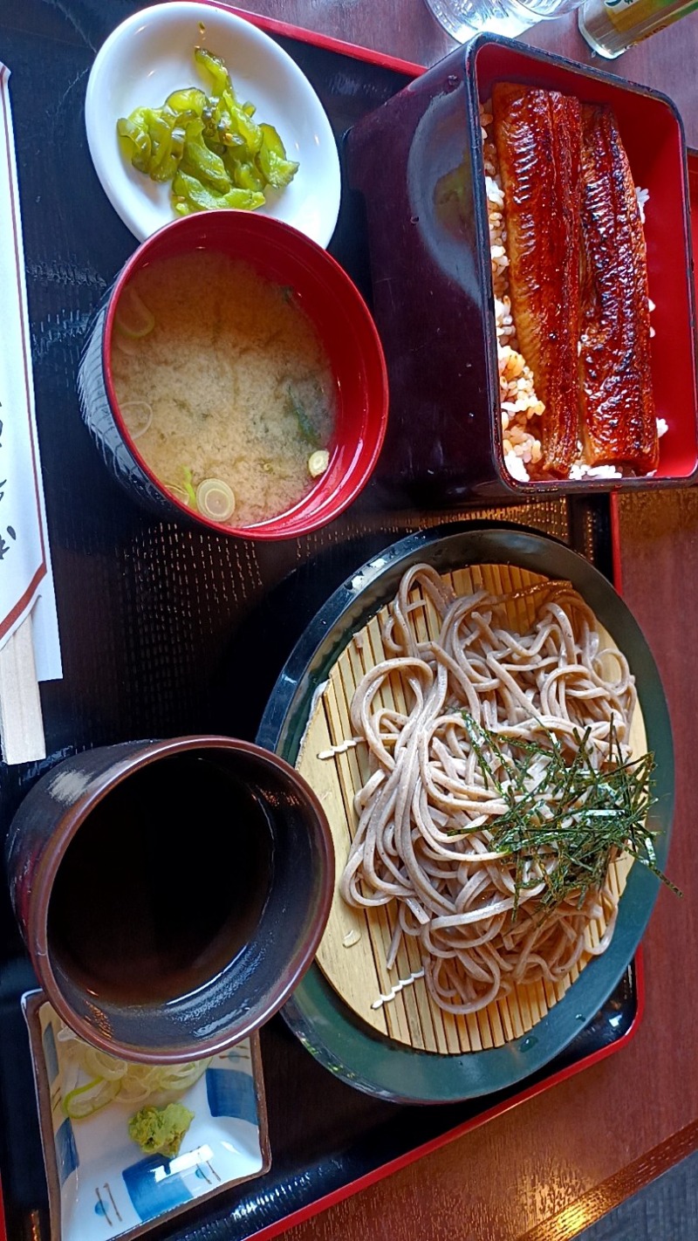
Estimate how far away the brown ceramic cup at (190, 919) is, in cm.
31.6
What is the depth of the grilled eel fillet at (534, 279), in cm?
38.6
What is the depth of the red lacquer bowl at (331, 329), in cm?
35.1
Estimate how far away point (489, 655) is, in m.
0.395
